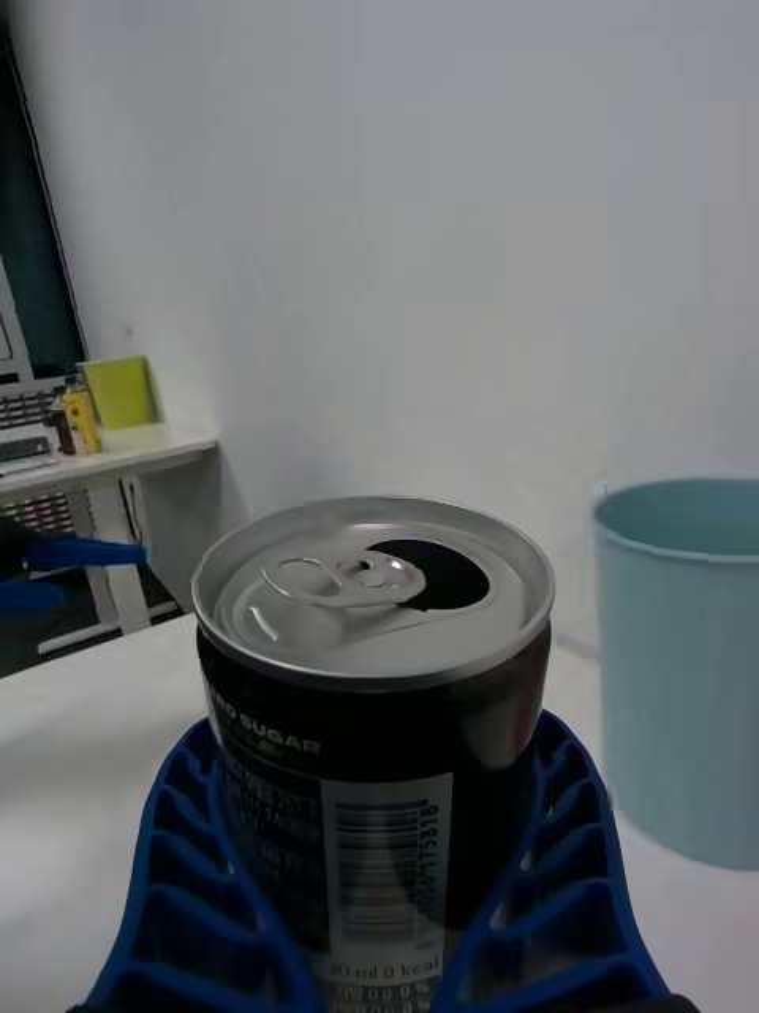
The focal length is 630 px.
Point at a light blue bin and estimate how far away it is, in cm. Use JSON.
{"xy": [685, 665], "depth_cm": 36.9}
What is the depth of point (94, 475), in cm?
153.1
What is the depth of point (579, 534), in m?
0.639
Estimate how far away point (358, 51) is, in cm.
75.0
